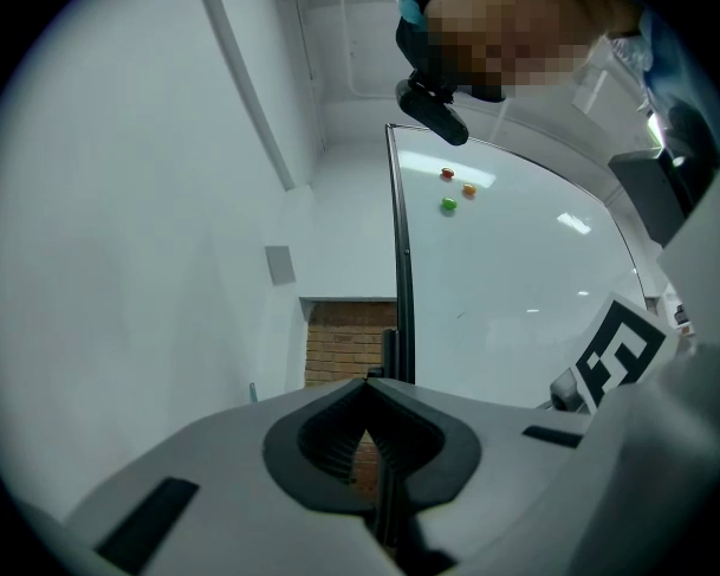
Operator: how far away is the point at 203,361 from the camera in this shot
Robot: 46.0 cm
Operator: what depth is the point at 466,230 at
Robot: 26.6 cm
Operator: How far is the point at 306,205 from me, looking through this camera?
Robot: 104.1 cm
